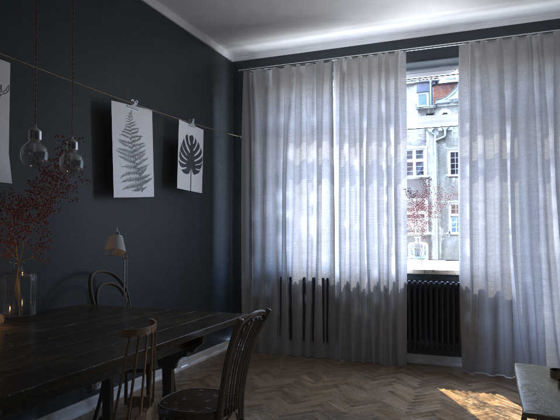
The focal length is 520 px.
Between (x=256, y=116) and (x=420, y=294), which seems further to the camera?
(x=256, y=116)

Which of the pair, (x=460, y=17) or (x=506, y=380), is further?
(x=460, y=17)

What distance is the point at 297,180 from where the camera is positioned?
4.95 metres

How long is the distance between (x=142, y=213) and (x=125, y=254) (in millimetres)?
799

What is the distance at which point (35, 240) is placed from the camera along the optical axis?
120 inches

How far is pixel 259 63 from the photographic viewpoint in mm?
5356

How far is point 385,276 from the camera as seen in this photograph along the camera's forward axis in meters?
4.61

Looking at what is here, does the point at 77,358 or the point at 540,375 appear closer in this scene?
the point at 77,358

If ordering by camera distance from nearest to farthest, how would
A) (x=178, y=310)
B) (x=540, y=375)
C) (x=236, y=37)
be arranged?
(x=540, y=375) < (x=178, y=310) < (x=236, y=37)

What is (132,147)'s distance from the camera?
3.74 metres

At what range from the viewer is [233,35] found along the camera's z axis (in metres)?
4.87

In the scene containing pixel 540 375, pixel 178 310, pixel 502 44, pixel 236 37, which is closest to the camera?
pixel 540 375

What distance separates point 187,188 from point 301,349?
1.86 meters

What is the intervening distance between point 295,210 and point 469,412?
91.1 inches

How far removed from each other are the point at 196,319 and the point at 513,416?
7.05ft

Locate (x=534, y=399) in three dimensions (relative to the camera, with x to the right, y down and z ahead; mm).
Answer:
(935, 695, 1904)

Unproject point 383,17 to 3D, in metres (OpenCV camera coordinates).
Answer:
(0.88, -1.64, 4.47)

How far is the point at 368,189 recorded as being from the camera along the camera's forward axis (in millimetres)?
4664

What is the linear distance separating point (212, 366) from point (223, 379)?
8.01 ft

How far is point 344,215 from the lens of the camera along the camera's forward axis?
4.74 meters

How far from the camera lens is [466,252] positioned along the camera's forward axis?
14.3 ft

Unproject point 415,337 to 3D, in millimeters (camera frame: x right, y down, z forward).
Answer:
(1180, 1109, 4520)

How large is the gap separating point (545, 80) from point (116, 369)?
386cm
